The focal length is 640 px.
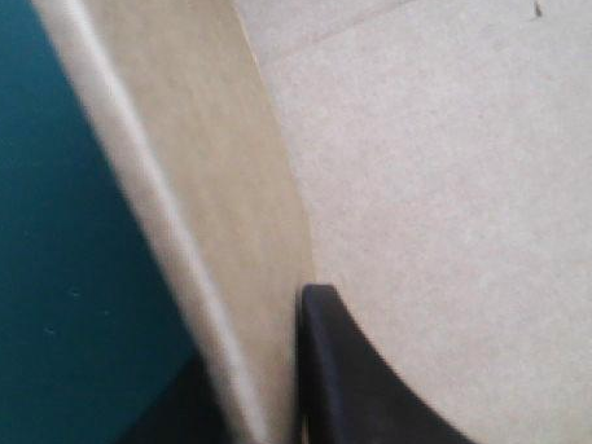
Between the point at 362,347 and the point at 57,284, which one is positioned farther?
the point at 57,284

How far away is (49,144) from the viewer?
172mm

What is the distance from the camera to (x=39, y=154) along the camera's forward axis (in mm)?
172

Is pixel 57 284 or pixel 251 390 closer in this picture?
pixel 251 390

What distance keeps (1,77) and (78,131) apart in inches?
0.94

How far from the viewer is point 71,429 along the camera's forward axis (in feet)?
0.642

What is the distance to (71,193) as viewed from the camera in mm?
176

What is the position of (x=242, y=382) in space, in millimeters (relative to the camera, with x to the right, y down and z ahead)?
(-6, 18, 75)

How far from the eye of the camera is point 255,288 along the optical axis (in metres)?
0.096

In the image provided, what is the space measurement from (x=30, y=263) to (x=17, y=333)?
2.1 centimetres

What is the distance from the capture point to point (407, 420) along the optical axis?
0.253 ft

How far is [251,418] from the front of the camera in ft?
0.247

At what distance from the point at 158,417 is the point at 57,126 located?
0.115 metres

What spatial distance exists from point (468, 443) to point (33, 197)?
0.141 m

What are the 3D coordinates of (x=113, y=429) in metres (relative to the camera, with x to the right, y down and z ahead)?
(-0.055, 0.062, 0.197)

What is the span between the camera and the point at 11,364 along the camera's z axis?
18.8cm

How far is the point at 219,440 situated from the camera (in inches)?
2.89

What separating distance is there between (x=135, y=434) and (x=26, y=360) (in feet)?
0.420

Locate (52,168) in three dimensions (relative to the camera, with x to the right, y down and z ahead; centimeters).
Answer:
(-6.7, -1.5, 17.4)

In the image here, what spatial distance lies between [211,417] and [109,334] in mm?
119

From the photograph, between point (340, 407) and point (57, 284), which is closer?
point (340, 407)
